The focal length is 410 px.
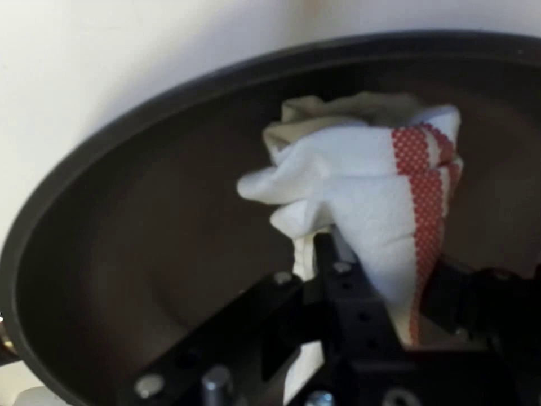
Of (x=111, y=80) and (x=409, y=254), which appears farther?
(x=111, y=80)

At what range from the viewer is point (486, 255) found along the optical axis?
0.749ft

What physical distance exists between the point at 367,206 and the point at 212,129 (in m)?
0.076

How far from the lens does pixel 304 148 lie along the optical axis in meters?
0.138

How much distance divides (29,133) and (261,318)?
0.143m

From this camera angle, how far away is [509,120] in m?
0.171

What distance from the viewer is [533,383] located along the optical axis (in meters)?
0.074

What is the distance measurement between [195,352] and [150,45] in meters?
0.118

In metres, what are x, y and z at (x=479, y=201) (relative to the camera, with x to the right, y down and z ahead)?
(0.106, -0.001, 0.204)

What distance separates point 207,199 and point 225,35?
7.6 centimetres

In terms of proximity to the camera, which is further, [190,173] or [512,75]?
[190,173]

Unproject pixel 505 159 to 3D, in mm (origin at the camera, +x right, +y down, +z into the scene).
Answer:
(109, -20, 187)

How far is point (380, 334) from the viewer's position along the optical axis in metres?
0.091

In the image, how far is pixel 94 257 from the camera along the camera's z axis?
0.702 feet

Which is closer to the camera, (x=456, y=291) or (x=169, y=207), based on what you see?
(x=456, y=291)

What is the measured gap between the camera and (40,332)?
200 millimetres

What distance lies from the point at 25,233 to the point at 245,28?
114 millimetres

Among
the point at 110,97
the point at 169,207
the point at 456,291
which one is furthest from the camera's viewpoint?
the point at 169,207

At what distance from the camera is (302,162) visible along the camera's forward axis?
5.49 inches

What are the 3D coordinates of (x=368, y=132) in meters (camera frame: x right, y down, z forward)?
(0.031, -0.022, 0.130)

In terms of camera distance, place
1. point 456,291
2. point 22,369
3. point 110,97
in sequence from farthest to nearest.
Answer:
point 22,369 > point 110,97 > point 456,291

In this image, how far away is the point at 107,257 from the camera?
0.219m

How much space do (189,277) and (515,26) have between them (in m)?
0.197
